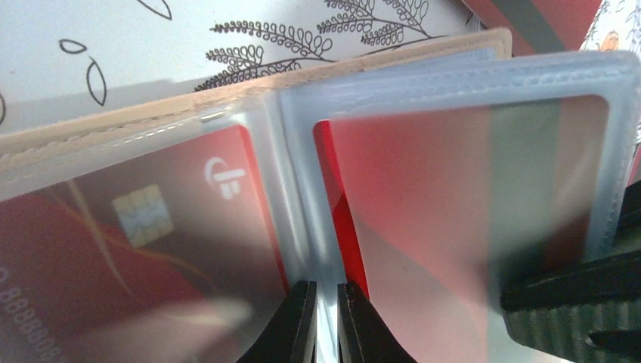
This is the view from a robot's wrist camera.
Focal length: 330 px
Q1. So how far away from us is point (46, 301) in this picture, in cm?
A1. 6.3cm

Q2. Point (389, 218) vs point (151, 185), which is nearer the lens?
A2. Point (151, 185)

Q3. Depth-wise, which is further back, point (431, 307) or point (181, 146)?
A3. Point (431, 307)

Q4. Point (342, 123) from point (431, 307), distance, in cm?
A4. 6.3cm

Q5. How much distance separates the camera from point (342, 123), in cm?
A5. 7.9cm

